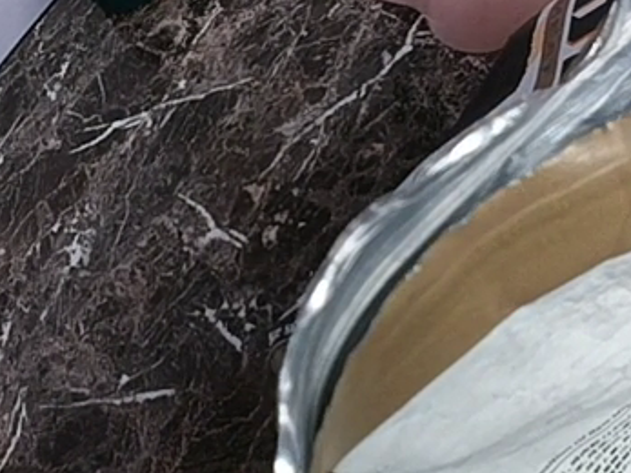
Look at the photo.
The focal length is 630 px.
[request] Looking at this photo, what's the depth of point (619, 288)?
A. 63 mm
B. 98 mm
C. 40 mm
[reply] B
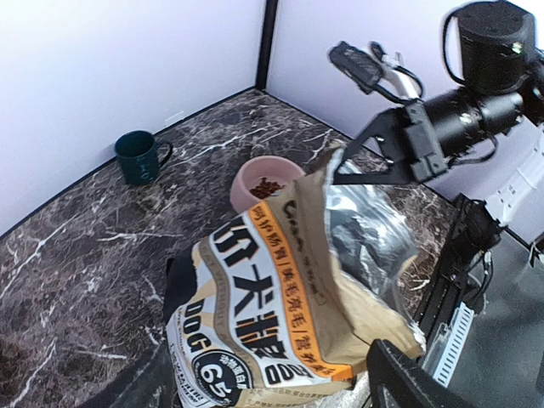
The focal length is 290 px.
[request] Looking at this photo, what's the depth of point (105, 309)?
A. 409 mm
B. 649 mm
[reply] A
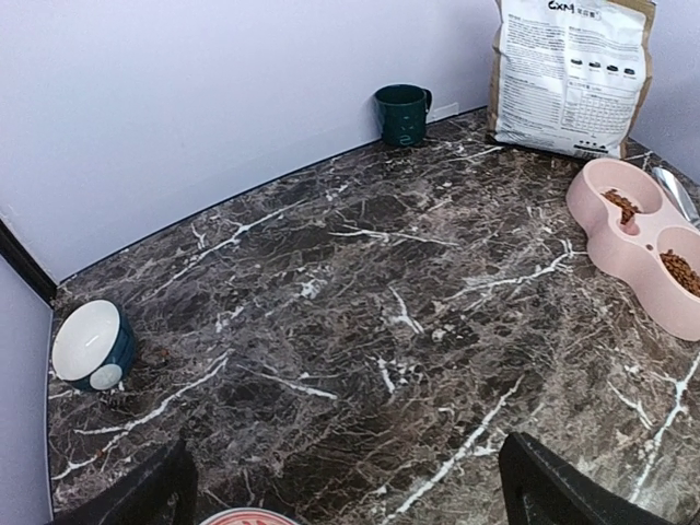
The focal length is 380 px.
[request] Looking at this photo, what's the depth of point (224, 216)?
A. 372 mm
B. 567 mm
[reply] B
